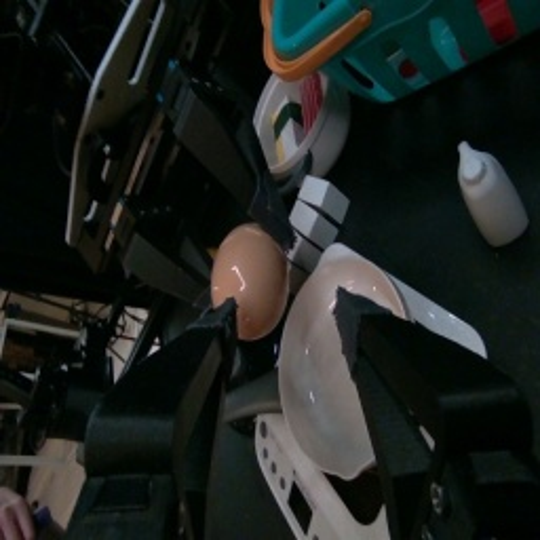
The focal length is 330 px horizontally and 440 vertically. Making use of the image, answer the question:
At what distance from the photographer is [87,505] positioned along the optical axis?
67 millimetres

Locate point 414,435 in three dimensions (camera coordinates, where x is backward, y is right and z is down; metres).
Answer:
(-0.107, 0.047, 0.040)

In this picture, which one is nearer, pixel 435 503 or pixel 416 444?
pixel 435 503

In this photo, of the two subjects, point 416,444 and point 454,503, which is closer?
point 454,503

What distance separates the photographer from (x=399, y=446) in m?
0.106

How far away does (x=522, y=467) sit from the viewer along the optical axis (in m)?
0.070

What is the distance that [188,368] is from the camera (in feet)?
0.292

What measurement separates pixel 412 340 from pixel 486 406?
1.01 inches

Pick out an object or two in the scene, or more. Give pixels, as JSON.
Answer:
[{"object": "small white bottle", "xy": [492, 190]}, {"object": "egg", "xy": [252, 279]}]

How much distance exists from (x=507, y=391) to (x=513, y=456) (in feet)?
0.034

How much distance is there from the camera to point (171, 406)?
0.244 ft

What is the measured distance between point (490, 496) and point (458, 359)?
0.084 feet

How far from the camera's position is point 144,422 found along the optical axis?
0.234 feet

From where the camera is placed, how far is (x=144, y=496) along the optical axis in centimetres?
6.8

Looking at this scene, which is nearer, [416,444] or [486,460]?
[486,460]

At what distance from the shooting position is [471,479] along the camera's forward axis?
6.8cm

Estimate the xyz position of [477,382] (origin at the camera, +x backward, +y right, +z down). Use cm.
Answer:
(-7.6, 4.8, 1.9)

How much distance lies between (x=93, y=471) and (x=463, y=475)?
78mm
